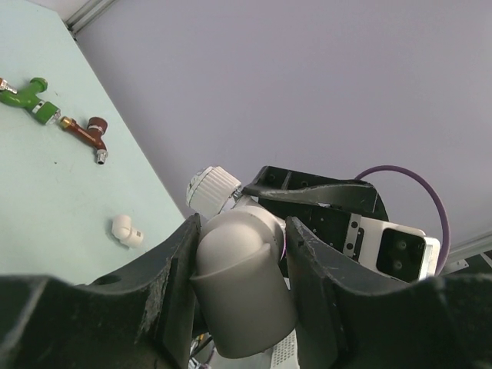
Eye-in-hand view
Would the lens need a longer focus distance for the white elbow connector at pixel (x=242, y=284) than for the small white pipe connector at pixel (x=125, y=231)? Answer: no
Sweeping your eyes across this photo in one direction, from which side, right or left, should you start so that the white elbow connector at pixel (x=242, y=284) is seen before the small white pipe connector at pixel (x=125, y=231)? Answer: right
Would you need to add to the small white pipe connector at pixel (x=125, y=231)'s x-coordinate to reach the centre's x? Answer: yes
